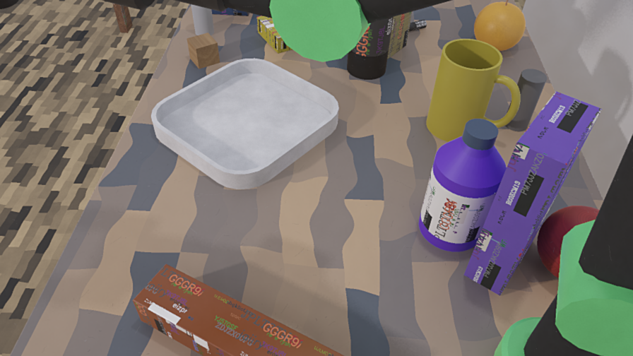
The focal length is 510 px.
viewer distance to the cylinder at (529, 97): 653 mm.
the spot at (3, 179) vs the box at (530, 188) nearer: The box at (530, 188).
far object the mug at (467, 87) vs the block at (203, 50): The block.
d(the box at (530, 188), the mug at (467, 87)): 228 mm.
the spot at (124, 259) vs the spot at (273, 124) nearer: The spot at (124, 259).
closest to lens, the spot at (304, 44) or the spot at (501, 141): The spot at (304, 44).
